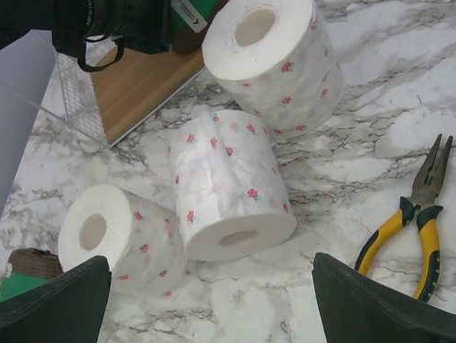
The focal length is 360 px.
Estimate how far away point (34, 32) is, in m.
0.776
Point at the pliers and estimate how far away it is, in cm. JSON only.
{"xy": [428, 182], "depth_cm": 30.9}
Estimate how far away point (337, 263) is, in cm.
12.5
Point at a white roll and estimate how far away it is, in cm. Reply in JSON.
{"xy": [269, 55], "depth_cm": 30.6}
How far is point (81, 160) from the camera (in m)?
0.611
